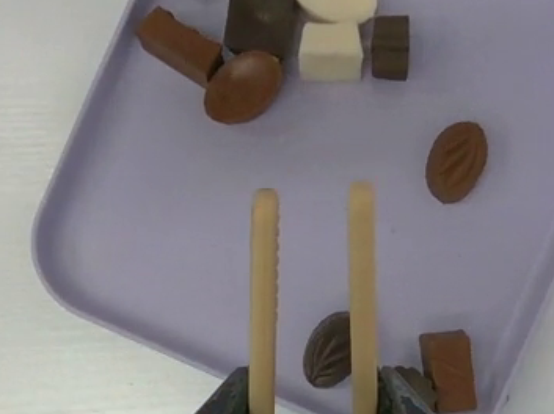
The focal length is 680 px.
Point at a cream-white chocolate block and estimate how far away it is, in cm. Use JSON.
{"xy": [331, 41], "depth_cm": 27.9}
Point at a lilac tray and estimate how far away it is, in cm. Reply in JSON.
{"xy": [534, 2], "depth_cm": 30.4}
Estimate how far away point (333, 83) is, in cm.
30.4
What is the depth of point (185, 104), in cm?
30.3
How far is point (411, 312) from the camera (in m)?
0.308
